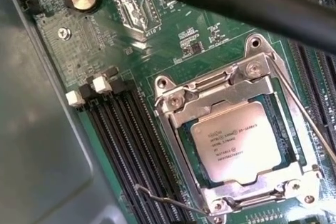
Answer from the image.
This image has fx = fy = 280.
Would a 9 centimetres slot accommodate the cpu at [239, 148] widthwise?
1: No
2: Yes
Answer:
2
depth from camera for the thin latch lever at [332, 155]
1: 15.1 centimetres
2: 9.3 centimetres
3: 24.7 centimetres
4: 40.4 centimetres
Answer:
1
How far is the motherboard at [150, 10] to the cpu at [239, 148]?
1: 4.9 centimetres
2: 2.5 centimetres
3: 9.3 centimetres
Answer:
3
